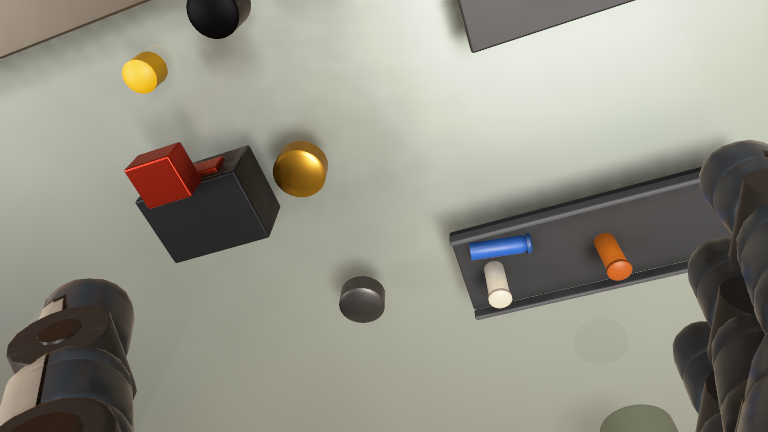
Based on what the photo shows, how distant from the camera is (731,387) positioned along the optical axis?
3.61 inches

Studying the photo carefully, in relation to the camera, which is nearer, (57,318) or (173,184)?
(57,318)

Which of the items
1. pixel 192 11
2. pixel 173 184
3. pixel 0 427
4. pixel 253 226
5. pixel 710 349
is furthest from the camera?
pixel 253 226

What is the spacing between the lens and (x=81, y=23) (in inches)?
15.63

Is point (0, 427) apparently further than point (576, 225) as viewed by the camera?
No

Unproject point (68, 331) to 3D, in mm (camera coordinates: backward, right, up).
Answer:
(-113, -64, -23)

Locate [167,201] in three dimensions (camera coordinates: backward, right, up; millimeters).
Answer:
(-414, -160, 11)

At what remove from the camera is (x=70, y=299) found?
0.126m

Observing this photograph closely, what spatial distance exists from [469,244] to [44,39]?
371 mm

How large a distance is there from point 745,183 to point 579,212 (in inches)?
15.15

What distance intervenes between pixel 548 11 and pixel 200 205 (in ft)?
0.982

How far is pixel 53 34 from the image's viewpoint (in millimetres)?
402

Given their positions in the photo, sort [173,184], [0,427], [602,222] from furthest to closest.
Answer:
[602,222]
[173,184]
[0,427]

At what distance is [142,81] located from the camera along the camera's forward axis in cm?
41.7

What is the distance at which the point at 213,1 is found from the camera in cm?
37.5

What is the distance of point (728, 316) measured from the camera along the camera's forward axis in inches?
4.13

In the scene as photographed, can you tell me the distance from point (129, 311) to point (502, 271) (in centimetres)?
40.6

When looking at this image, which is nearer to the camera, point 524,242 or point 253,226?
point 253,226

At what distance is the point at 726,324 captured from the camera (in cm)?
10.3

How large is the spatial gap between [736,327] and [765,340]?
0.124 feet

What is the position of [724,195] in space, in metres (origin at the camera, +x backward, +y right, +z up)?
(-0.107, 0.065, 0.004)

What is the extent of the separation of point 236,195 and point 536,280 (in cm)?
28.3

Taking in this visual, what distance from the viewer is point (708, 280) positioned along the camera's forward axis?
0.118m
